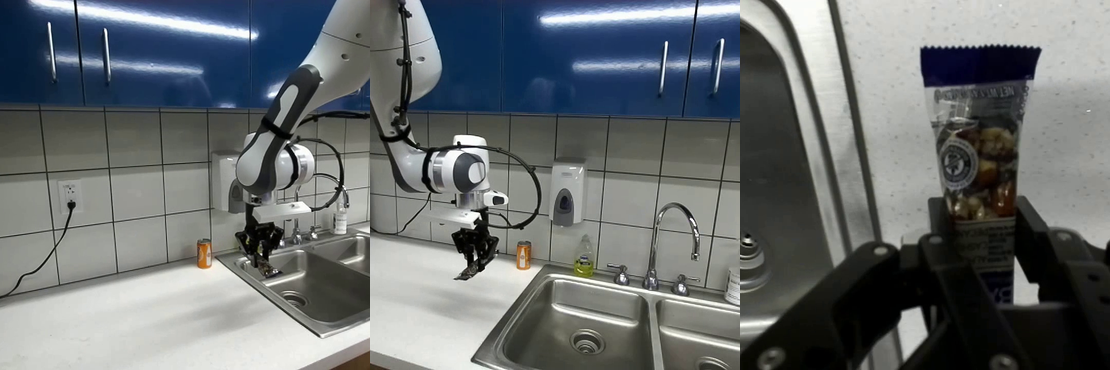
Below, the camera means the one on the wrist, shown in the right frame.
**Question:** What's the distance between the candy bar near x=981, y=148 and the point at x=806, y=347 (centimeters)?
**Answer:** 9.1 cm

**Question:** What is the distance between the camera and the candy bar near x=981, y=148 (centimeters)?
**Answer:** 14.2 cm

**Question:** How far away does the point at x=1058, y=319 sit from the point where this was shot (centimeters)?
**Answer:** 9.2 cm

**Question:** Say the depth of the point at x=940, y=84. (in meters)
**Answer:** 0.137 m

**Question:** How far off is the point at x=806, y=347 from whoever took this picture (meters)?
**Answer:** 0.081 m

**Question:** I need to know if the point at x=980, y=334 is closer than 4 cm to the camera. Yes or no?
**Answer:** no

